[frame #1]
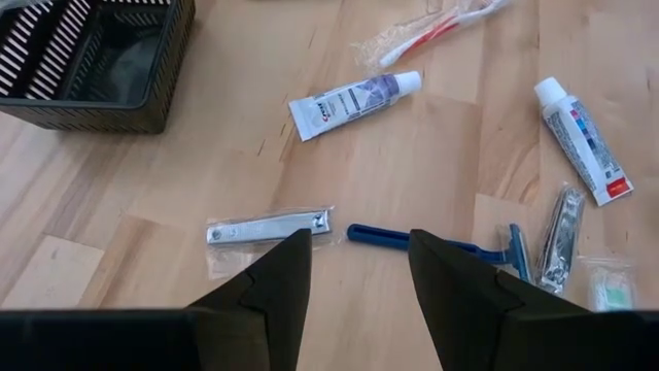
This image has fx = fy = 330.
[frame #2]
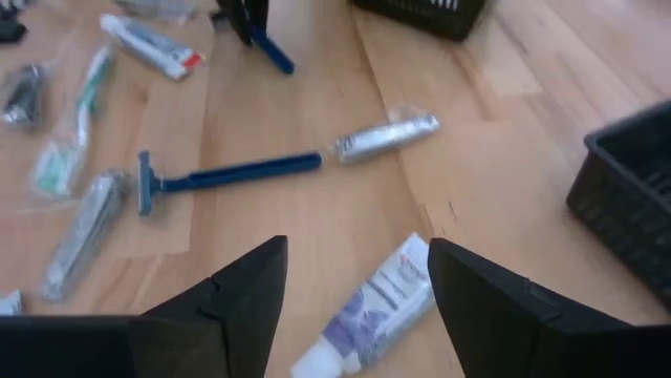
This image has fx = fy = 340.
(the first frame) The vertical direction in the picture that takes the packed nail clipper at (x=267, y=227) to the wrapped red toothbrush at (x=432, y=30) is up.
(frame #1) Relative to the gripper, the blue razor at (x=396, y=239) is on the right.
